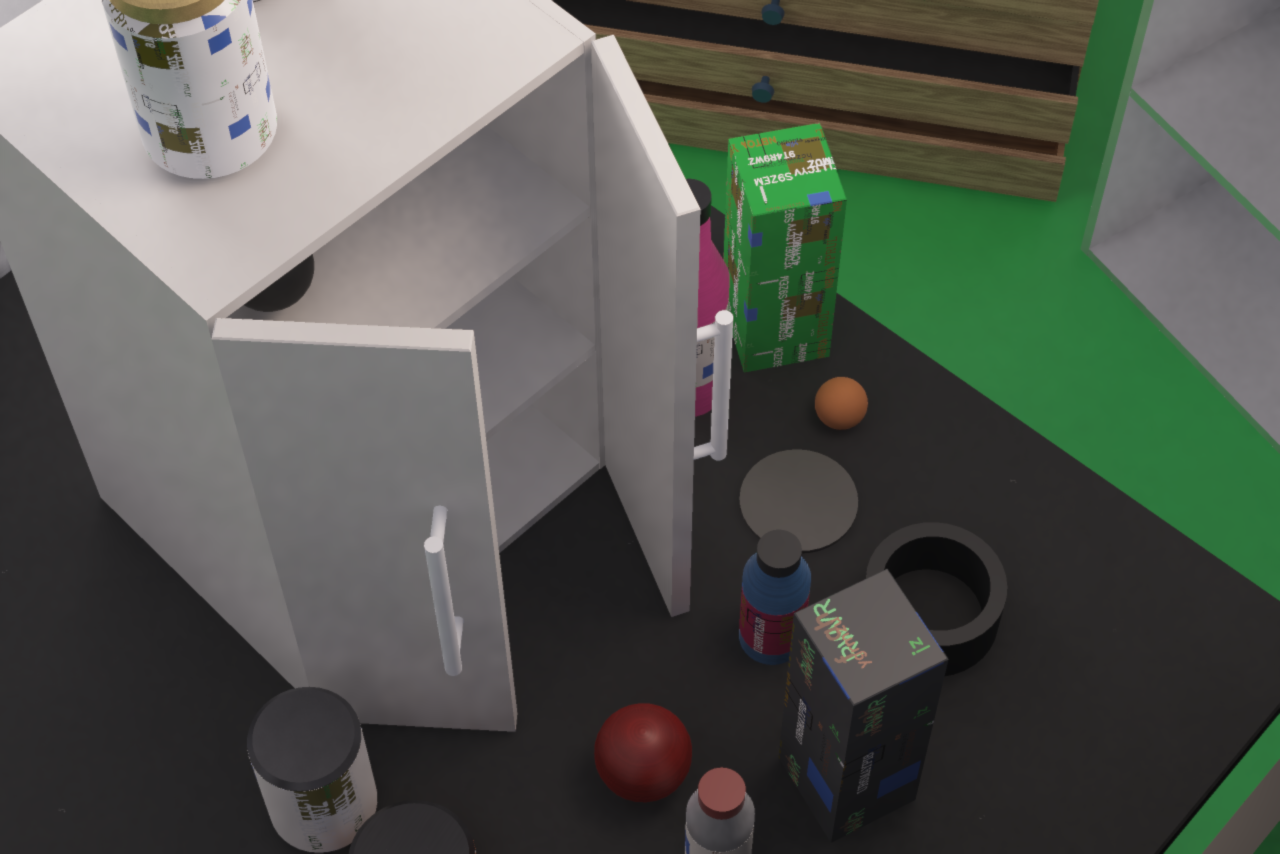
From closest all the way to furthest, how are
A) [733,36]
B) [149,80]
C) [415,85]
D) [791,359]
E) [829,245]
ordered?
[149,80] < [415,85] < [829,245] < [791,359] < [733,36]

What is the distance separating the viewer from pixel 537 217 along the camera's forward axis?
4.747 feet

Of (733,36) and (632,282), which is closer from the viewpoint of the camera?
(632,282)

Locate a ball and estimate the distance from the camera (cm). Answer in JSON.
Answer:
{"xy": [841, 403], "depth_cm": 170.2}

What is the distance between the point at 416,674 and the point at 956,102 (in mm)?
1426

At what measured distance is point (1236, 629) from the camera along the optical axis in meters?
1.638

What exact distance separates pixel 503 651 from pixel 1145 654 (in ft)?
1.541

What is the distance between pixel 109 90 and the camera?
1305mm

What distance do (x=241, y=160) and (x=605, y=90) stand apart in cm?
21.7

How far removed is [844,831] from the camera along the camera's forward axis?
1.544 metres

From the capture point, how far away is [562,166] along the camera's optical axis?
56.87 inches

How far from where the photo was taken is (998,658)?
162.6 cm

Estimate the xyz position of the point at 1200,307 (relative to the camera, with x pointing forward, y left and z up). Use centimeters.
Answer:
(271.2, -66.6, 14.2)

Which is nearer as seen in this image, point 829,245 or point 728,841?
point 728,841

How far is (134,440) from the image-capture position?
4.951 feet

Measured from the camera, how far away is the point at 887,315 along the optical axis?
107.24 inches

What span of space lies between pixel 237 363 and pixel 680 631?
512mm

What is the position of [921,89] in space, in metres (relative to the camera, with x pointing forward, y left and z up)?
(2.725, -0.336, 0.403)
